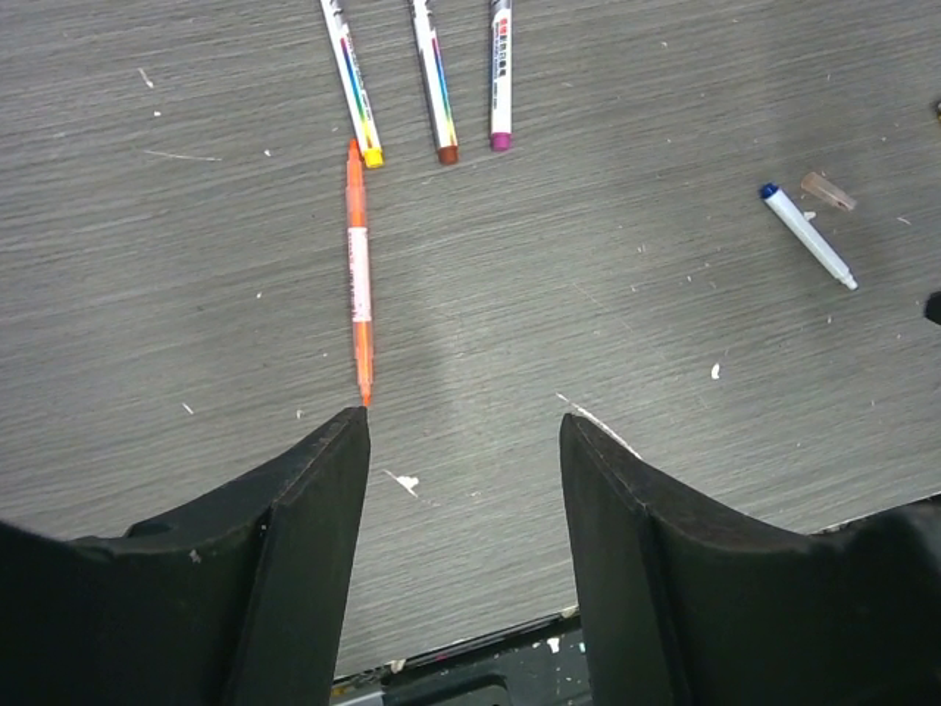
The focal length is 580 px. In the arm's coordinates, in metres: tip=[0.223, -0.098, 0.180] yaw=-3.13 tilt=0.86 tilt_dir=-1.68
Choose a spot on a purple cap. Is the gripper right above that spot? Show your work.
Purple cap: at (502, 140)
Where the gripper would land: (421, 378)
Offset right in the picture: about 0.040 m
Offset up in the picture: about 0.126 m
Picture right, in the arm's axes = (cos(yaw), sin(yaw)) = (cos(-3.13), sin(-3.13)) = (-1.000, -0.012)
Picture up, in the arm's axes = (-sin(yaw), cos(yaw)) = (0.012, -1.000)
Move = offset right * picture right + offset up * picture up = 0.040 * (-1.000, -0.012) + 0.126 * (0.012, -1.000) = (-0.038, -0.126) m
Goal = tip + move = (0.223, -0.098) + (-0.038, -0.126) = (0.185, -0.224) m
Length of the move = sqrt((-0.038)^2 + (-0.126)^2) = 0.132 m
Lined up (within 0.02 m)? 0.132 >= 0.02, so no
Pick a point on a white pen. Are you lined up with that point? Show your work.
White pen: at (772, 194)
Where the gripper would land: (421, 378)
Offset right in the picture: about 0.198 m
Offset up in the picture: about 0.106 m
Picture right, in the arm's axes = (cos(yaw), sin(yaw)) = (cos(-3.13), sin(-3.13)) = (-1.000, -0.012)
Picture up, in the arm's axes = (-sin(yaw), cos(yaw)) = (0.012, -1.000)
Move = offset right * picture right + offset up * picture up = 0.198 * (-1.000, -0.012) + 0.106 * (0.012, -1.000) = (-0.197, -0.108) m
Goal = tip + move = (0.223, -0.098) + (-0.197, -0.108) = (0.026, -0.206) m
Length of the move = sqrt((-0.197)^2 + (-0.108)^2) = 0.225 m
Lined up (within 0.02 m)? 0.225 >= 0.02, so no
